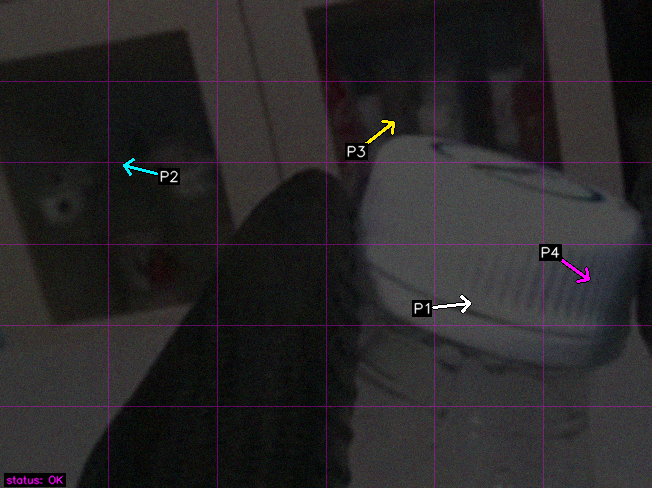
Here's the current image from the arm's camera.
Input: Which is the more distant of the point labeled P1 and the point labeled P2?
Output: the point labeled P2
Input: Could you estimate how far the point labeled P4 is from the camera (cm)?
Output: approximately 9.2 centimeters
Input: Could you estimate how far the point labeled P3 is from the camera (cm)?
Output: approximately 103.8 centimeters
